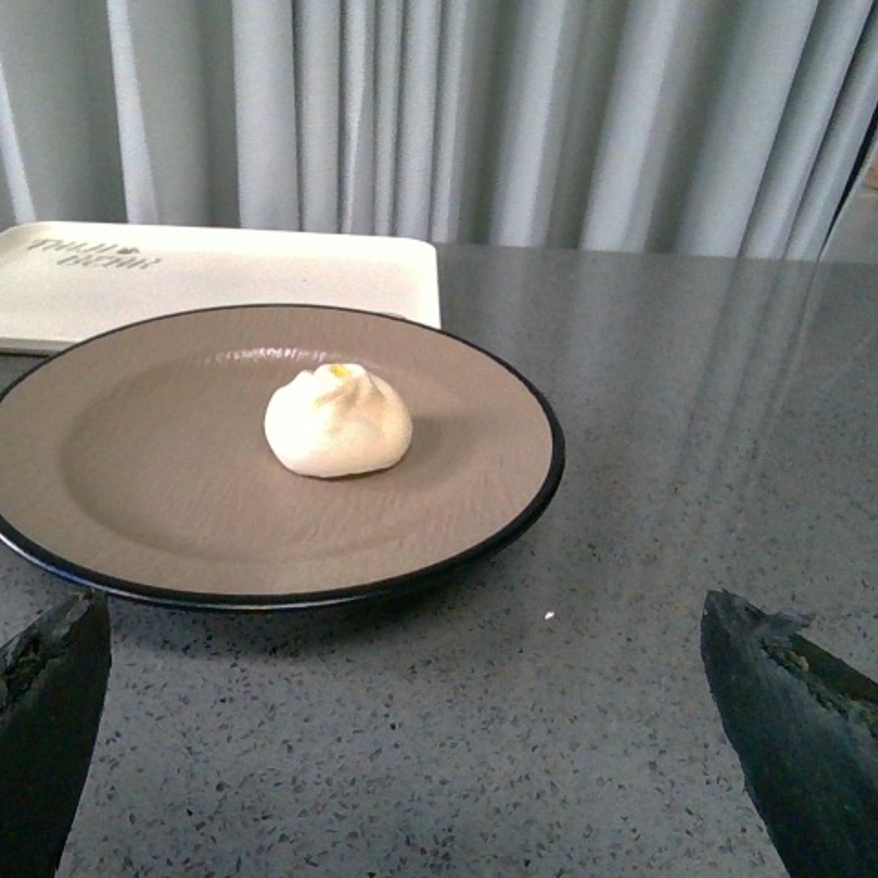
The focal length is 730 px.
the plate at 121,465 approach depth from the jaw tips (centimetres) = 17
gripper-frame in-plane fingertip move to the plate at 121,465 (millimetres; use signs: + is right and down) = [-93, 83]
